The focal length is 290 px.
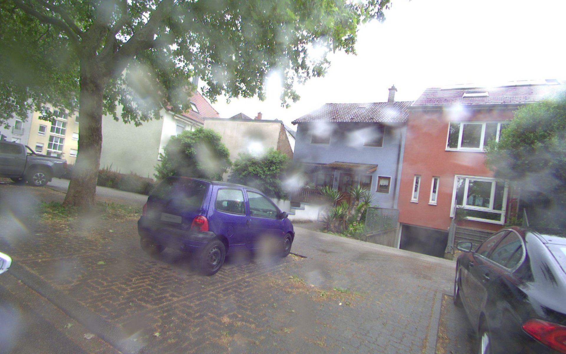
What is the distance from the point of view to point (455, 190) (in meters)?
14.6

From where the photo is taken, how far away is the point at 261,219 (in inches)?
219

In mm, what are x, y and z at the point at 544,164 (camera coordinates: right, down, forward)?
(7356, -559, 8227)

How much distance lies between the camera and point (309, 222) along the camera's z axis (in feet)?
48.9

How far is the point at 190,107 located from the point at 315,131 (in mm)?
8434

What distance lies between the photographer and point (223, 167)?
19.9 metres

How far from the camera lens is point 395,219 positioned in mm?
15218

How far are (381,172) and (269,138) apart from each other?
8.59 metres

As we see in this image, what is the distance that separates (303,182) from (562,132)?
13.7 m

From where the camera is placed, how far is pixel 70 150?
48624 mm

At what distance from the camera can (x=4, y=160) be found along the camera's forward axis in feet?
40.2

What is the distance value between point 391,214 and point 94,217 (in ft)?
39.4

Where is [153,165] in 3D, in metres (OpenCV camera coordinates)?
(-11.69, -1.71, 26.03)

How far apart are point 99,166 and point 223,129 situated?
1555 centimetres

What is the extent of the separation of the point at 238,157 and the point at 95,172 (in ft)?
48.0

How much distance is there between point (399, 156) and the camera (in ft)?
52.9

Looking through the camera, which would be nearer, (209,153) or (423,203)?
(423,203)

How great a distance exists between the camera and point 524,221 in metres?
11.1

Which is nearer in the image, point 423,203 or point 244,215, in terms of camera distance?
point 244,215

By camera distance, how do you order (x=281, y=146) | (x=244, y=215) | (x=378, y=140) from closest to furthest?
(x=244, y=215) < (x=378, y=140) < (x=281, y=146)

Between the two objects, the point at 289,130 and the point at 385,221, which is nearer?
the point at 385,221

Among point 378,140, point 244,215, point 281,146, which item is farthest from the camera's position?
point 281,146

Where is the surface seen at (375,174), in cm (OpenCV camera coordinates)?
(525, -57, 1683)
